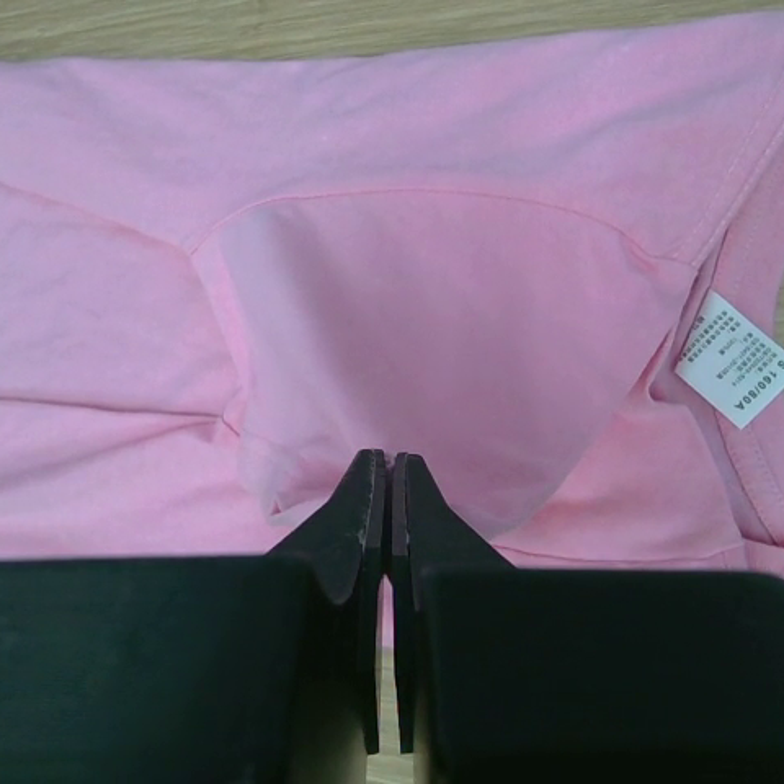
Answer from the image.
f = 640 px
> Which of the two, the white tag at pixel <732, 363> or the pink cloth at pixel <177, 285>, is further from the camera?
pink cloth
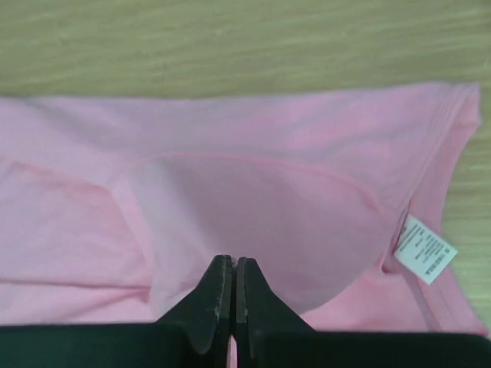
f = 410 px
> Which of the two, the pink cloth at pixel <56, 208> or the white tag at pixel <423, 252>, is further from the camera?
pink cloth
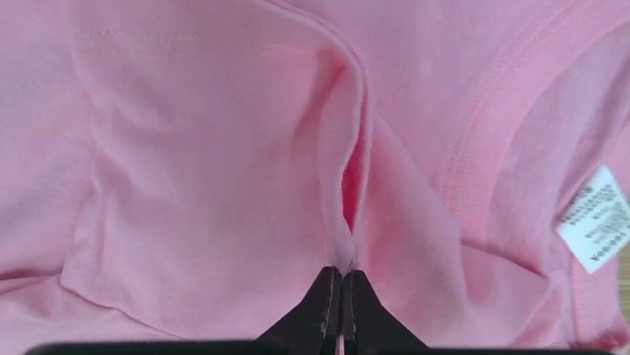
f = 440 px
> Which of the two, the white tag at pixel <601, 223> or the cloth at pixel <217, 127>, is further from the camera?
white tag
